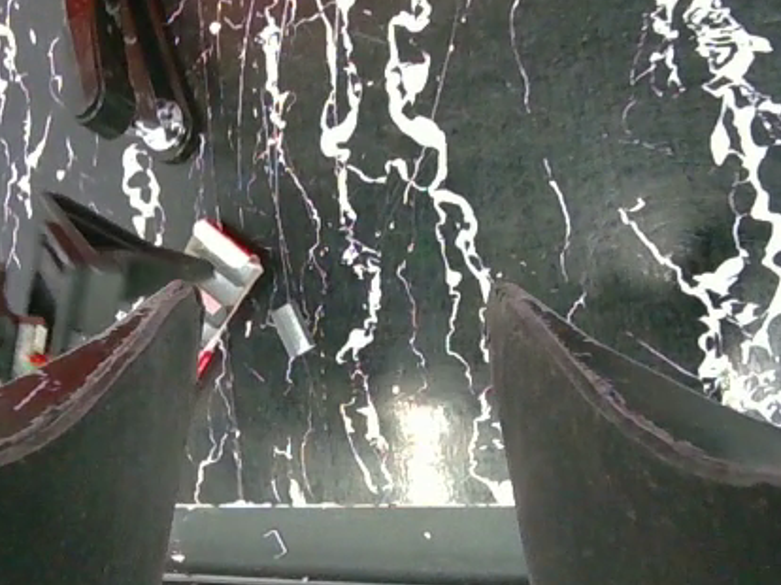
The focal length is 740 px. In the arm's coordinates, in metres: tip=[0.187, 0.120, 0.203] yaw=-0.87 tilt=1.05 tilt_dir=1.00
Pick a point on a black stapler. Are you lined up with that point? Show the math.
Black stapler: at (131, 80)
Spot straight below the gripper: (555, 298)
Offset right in the image ≈ -0.210 m
Offset up in the image ≈ 0.117 m
Image right, in the arm's axes = (cos(yaw), sin(yaw)) = (cos(-0.87), sin(-0.87)) = (0.645, -0.764)
Image up, in the arm's axes = (-sin(yaw), cos(yaw)) = (0.764, 0.645)
Move = offset right × image right + offset up × image up = -0.210 × (0.645, -0.764) + 0.117 × (0.764, 0.645) = (-0.046, 0.236) m
Target = tip + move = (0.187, 0.120) + (-0.046, 0.236) = (0.141, 0.356) m
Distance to move = √((-0.046)² + 0.236²) = 0.240 m
Lined up (within 0.02 m)? 0.240 ≥ 0.02, so no
